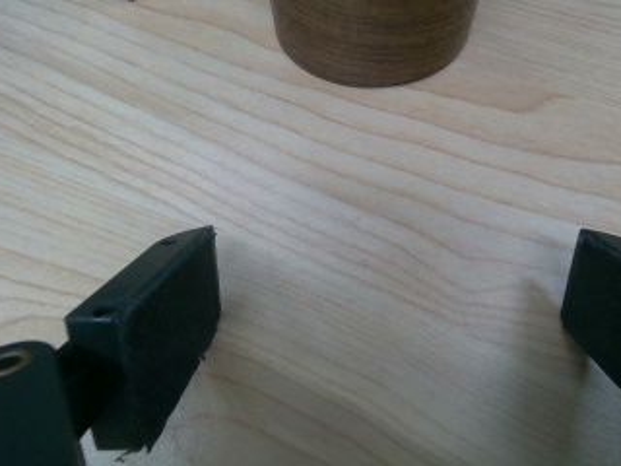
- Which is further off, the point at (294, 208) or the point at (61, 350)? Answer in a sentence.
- The point at (294, 208) is farther.
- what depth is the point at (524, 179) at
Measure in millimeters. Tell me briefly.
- Around 115 mm.
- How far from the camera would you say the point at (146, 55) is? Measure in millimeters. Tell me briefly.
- Around 150 mm.
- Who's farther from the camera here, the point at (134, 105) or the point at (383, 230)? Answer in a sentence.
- The point at (134, 105), it's more distant.
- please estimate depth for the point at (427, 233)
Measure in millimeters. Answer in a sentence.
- It's roughly 110 mm from the lens.
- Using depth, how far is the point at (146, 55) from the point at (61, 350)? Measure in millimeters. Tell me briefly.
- ~119 mm
